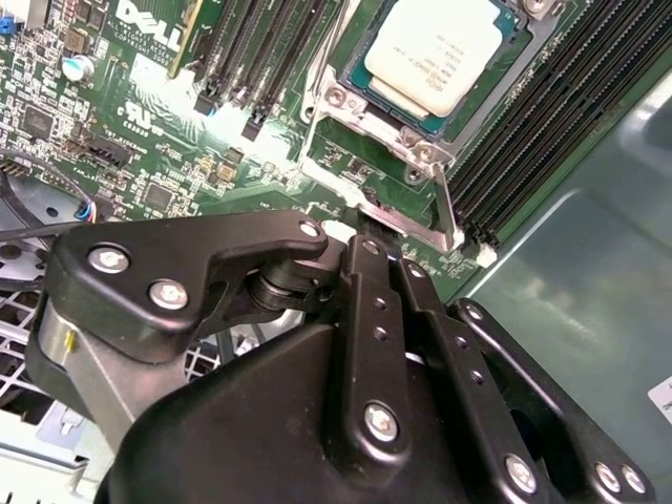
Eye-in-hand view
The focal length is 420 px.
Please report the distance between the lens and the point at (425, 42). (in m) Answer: 0.160 meters.
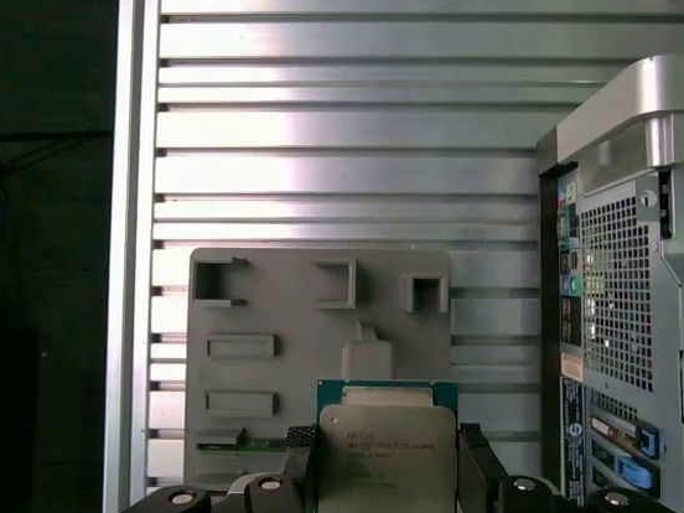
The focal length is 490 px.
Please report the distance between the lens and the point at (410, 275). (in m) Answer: 0.368 meters.
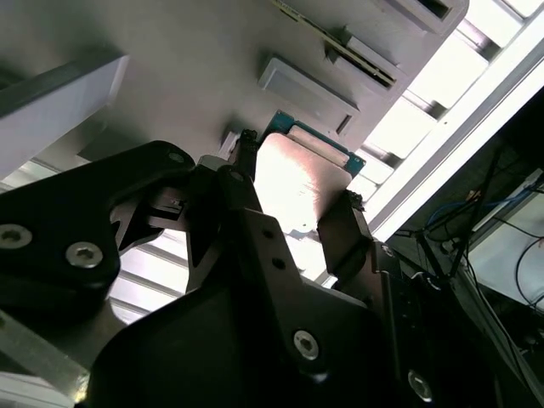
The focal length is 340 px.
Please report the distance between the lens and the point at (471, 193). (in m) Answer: 1.219 meters.
